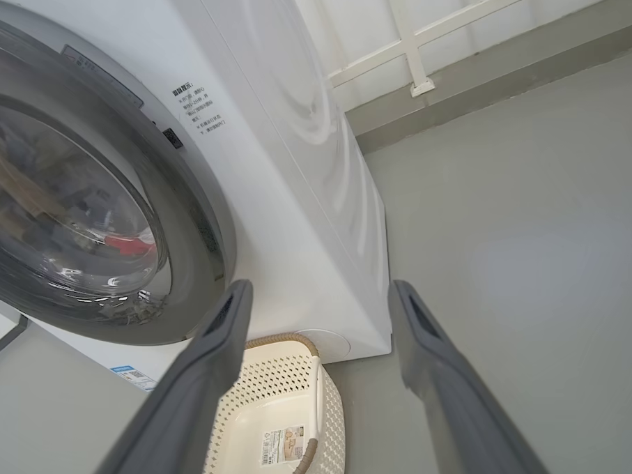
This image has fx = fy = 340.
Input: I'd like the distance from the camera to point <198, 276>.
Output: approximately 16.1 in
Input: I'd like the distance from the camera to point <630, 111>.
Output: approximately 27.9 in
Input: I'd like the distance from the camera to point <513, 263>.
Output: approximately 23.3 in
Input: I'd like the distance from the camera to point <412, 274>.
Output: approximately 26.9 in
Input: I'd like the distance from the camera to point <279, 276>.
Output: approximately 18.3 in
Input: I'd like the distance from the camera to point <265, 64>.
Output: approximately 15.7 in
